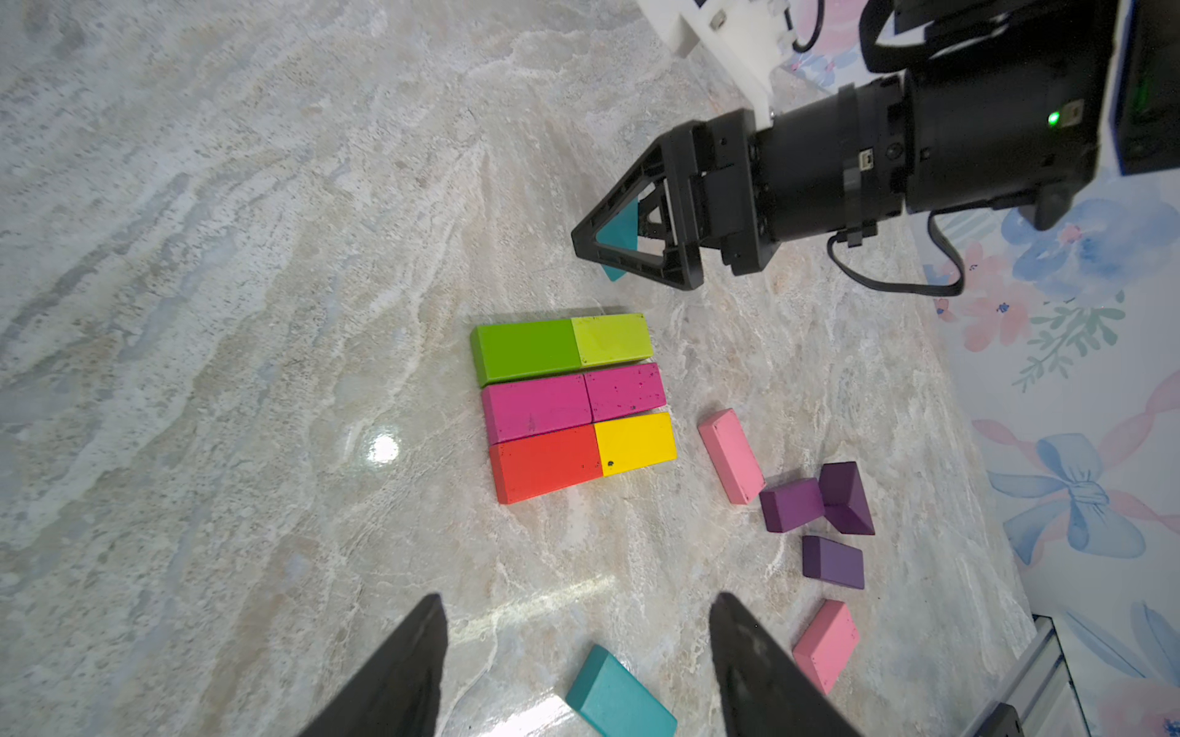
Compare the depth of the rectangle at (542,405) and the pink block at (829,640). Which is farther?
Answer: the pink block
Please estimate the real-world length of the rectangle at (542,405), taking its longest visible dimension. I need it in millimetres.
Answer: 62 mm
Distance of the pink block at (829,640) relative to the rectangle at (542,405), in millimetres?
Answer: 276 mm
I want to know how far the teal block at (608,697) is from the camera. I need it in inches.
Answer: 8.3 in
